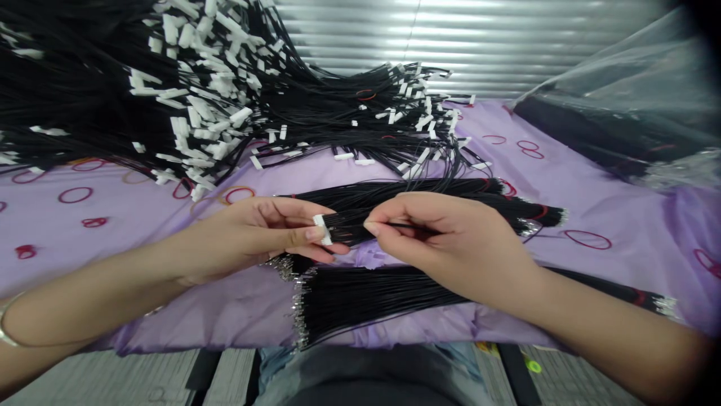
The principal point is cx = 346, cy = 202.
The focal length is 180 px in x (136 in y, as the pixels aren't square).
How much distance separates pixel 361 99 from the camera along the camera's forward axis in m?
0.336

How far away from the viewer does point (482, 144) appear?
326 millimetres

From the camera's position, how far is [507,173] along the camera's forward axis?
281mm

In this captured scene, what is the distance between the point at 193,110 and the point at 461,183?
1.176 feet

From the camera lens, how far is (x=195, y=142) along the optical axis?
0.253m

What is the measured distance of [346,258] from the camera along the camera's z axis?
0.190 m

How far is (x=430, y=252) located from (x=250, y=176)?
263 millimetres

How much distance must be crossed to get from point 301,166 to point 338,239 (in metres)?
0.191

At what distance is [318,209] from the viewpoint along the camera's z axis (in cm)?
14.5

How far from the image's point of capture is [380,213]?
123mm

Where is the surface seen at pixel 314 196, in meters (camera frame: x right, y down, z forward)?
(-0.038, -0.010, 0.211)

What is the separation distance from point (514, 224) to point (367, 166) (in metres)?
0.209

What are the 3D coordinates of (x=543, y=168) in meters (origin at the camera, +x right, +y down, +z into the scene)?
(0.311, -0.071, 0.279)

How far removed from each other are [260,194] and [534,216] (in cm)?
33.3

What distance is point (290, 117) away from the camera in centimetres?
31.0

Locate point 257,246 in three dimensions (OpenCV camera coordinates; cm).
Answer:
(-5.6, 3.7, 11.3)

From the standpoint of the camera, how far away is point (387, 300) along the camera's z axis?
15.7 cm
